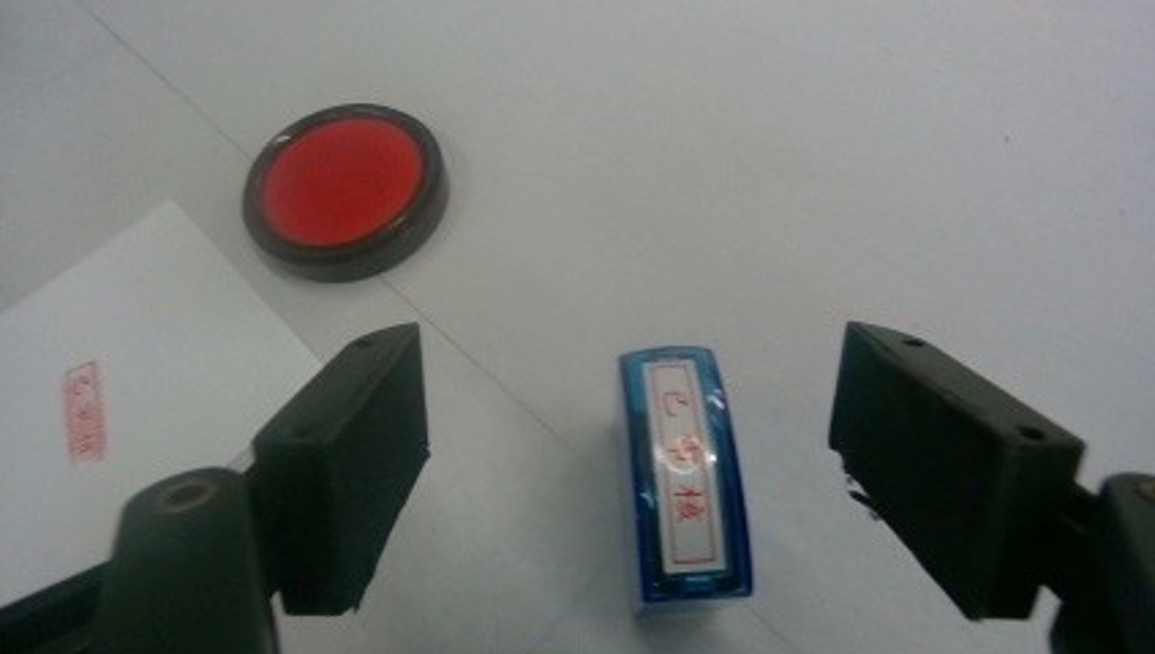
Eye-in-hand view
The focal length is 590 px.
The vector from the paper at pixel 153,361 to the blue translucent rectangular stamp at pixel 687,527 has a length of 7 inches.
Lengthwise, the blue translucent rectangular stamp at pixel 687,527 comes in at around 2 inches.
